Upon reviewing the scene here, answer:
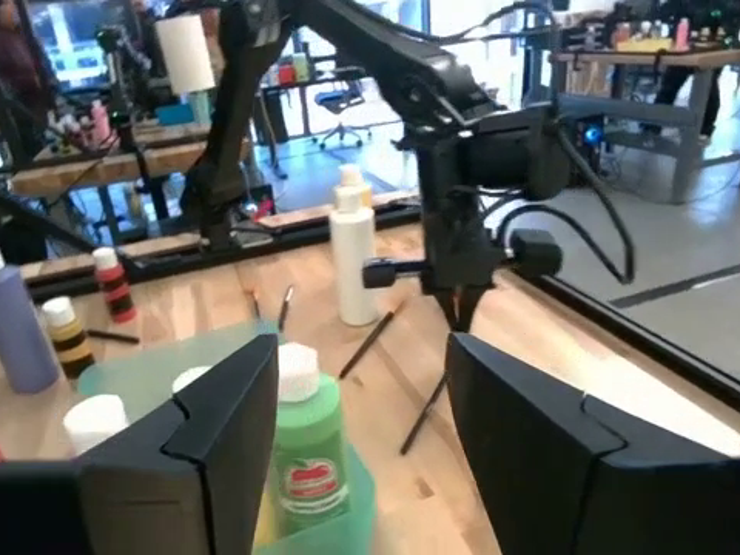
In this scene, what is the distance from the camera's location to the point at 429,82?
446 millimetres

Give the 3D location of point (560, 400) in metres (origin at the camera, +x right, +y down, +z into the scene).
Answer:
(0.028, 0.018, 0.077)

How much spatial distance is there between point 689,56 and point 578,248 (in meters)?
1.310

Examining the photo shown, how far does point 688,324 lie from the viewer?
2.087m

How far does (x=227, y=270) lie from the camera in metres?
0.774

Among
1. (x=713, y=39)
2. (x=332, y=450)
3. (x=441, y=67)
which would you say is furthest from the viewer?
(x=713, y=39)

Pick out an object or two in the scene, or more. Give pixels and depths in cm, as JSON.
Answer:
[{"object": "handle", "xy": [418, 423], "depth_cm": 45.2}]

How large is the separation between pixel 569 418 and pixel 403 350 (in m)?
0.489

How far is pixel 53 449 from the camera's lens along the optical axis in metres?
0.441

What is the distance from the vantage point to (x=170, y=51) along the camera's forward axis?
1.701 meters

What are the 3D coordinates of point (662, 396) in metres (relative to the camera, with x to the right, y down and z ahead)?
(0.260, 0.107, 0.472)

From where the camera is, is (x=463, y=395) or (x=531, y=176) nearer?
(x=463, y=395)

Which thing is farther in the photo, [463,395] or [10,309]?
[10,309]

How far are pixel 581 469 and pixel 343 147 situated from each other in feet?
17.114

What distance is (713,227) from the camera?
9.522 ft

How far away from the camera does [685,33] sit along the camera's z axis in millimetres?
3214

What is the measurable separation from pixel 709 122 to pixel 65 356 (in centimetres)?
383.2

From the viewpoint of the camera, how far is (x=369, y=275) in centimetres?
48.6
